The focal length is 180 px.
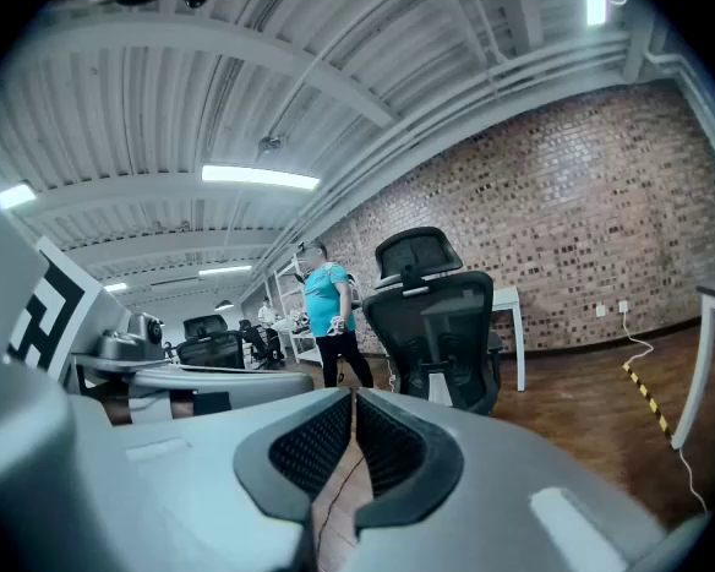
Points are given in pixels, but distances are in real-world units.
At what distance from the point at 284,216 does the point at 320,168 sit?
4.705ft

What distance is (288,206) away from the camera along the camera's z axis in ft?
10.42

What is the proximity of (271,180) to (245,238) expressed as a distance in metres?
2.30

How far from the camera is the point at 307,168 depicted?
236.5cm

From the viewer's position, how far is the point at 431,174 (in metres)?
1.88

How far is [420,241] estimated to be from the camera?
0.63 metres

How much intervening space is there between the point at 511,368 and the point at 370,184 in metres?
2.84

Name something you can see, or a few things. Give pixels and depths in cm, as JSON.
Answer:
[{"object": "chair", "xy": [437, 331], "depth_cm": 68.0}]

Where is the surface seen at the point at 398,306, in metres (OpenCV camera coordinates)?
(0.158, 0.080, 0.697)

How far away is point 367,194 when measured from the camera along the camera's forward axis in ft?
8.29

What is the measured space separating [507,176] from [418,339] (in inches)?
72.74

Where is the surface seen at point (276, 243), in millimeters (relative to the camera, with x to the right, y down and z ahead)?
(-1696, -909, 3625)

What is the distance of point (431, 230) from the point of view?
608 millimetres

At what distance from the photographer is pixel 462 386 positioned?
654 millimetres

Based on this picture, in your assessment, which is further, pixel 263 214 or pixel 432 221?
pixel 263 214

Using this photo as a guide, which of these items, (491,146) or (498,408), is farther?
(491,146)

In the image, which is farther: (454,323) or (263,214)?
(263,214)

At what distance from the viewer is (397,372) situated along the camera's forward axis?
80.9cm
